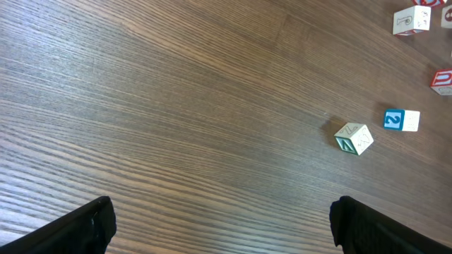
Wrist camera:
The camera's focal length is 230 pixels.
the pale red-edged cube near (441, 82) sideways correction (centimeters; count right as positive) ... +33.9
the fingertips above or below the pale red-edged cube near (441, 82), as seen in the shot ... below
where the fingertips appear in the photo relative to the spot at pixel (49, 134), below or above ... below
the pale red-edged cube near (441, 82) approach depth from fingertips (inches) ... 11.1
